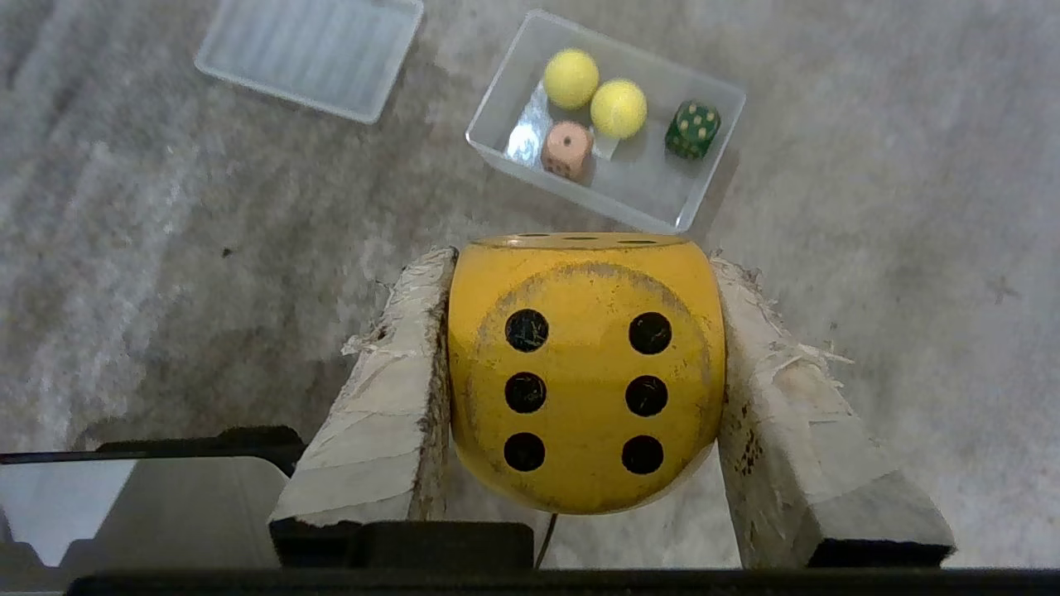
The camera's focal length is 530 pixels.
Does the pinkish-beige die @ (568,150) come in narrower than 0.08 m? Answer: Yes.
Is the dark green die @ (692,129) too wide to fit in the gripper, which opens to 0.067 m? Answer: No.
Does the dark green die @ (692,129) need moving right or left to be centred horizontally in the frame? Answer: left
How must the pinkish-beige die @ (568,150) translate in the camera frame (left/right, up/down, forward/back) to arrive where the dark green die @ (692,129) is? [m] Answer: 0.140 right, 0.022 up, 0.008 back
